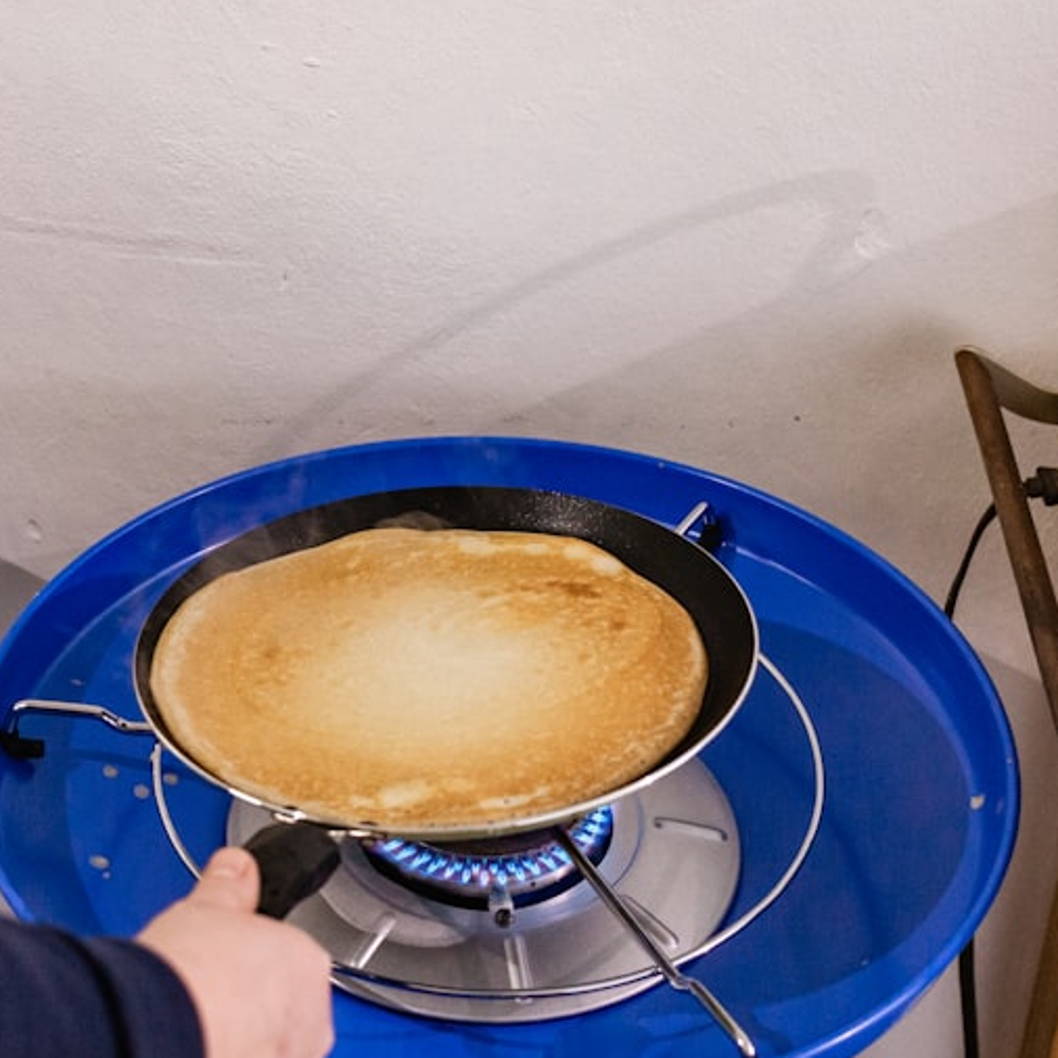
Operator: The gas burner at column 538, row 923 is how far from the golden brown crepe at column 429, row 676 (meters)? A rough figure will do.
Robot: 0.11 m
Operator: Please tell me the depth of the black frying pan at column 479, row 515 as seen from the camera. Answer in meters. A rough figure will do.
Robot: 1.06 m
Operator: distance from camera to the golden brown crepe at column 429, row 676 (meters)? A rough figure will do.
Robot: 0.95 m
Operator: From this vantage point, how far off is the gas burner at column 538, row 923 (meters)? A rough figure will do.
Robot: 0.93 m
